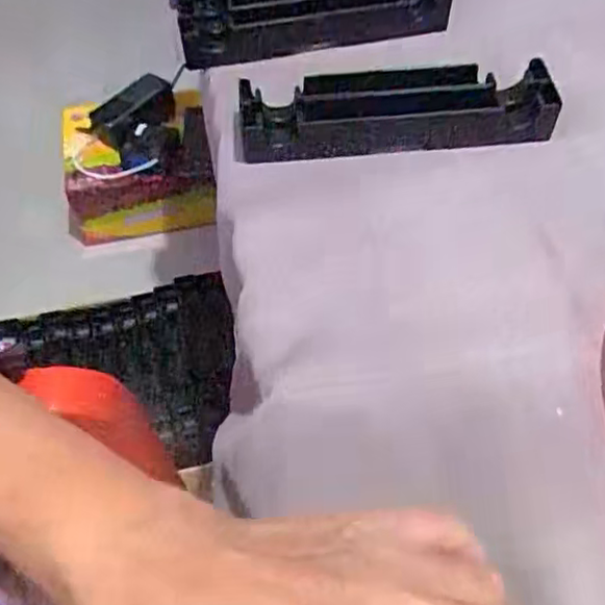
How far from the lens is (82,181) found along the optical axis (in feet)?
3.436

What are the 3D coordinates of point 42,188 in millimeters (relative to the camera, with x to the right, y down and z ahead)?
(-401, -175, 1068)

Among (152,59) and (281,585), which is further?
(152,59)

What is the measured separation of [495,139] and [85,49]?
881 millimetres

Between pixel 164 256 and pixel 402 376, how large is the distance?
88.6 centimetres

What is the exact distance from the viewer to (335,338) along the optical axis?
0.351 m

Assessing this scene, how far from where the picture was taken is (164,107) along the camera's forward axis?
3.565 ft

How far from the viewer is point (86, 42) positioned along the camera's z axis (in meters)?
1.101

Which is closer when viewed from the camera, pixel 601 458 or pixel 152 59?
pixel 601 458

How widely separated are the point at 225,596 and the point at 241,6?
1.440 ft

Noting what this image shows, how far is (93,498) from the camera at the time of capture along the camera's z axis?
0.763ft

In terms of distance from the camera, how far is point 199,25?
54.4 centimetres

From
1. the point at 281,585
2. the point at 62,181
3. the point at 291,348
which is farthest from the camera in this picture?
the point at 62,181

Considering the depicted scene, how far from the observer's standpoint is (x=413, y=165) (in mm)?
430

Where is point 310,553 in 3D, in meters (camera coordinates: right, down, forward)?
(0.003, 0.080, 0.219)

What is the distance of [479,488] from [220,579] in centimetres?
14.5

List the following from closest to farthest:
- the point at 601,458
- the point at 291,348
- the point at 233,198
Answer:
the point at 601,458, the point at 291,348, the point at 233,198

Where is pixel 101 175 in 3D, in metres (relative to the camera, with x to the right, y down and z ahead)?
(-0.301, -0.191, 1.039)

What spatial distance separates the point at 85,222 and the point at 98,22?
12.03 inches

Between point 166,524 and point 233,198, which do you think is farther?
point 233,198

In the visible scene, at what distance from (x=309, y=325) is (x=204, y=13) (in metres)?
0.302

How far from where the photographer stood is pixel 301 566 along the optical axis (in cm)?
21.5

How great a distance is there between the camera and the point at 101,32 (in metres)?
1.073
